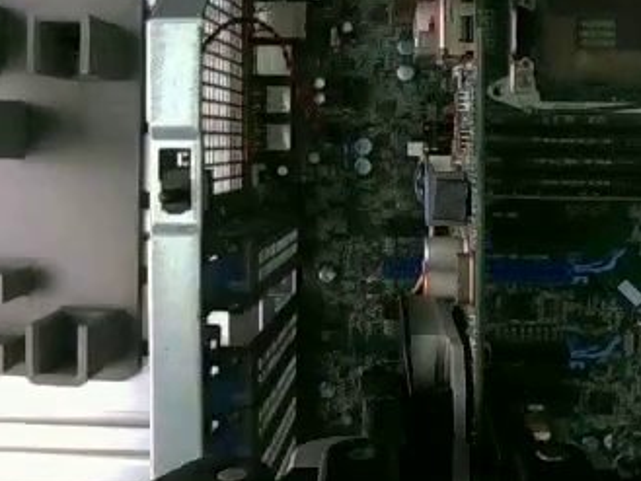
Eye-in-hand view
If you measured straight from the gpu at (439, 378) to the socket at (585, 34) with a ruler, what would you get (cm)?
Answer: 26.1
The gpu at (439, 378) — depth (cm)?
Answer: 14.7
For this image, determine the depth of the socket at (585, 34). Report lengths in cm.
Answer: 35.1
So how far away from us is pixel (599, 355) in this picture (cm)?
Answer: 37.2
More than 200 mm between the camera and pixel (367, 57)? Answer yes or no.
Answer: Yes.
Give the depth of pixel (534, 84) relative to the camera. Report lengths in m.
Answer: 0.356
